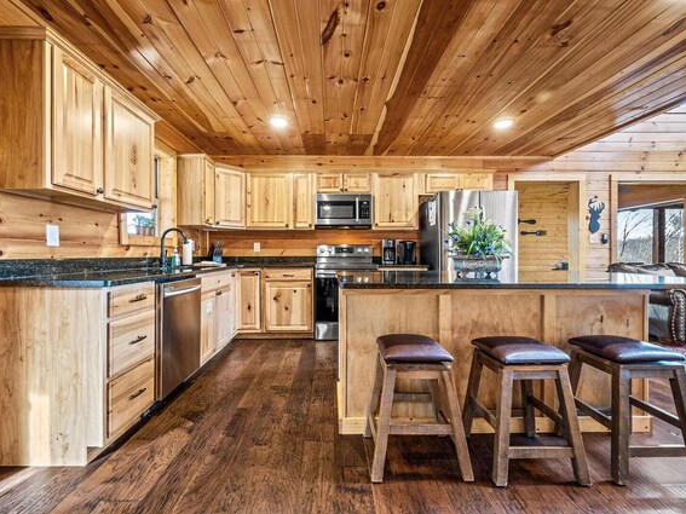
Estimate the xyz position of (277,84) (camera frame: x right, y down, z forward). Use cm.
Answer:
(-52, -136, 274)

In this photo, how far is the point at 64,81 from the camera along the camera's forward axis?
180 cm

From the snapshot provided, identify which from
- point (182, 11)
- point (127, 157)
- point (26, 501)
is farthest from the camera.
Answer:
point (127, 157)

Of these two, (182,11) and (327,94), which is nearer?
(182,11)

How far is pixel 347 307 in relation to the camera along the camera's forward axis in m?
1.99

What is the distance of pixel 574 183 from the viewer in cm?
513

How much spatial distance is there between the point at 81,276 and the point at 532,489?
8.54 ft

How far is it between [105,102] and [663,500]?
3512mm

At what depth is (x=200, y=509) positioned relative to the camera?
1404mm

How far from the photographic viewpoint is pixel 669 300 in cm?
398

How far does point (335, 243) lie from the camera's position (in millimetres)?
4902

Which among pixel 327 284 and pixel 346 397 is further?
pixel 327 284

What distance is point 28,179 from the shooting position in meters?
1.69

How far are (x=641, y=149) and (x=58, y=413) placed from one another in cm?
698

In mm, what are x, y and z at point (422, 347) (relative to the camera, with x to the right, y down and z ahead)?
(364, 418, 1613)

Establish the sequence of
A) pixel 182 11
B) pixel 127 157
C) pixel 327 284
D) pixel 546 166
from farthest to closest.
pixel 546 166 → pixel 327 284 → pixel 127 157 → pixel 182 11

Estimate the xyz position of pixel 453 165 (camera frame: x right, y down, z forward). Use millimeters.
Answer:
(1535, -1286, 4942)

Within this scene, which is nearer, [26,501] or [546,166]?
[26,501]

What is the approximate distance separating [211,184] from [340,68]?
7.50 ft

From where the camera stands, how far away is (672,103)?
328cm

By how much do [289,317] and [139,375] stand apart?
2.27m

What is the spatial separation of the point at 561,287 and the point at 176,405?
2.51 metres

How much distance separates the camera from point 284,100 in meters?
3.06
